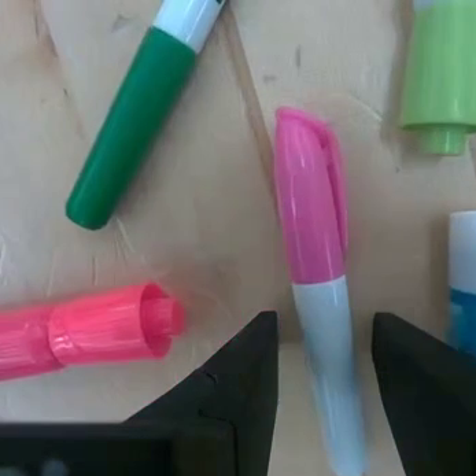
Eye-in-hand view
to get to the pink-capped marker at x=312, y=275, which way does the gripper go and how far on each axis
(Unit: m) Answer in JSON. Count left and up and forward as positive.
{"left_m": 0.005, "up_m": 0.019, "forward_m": -0.013}

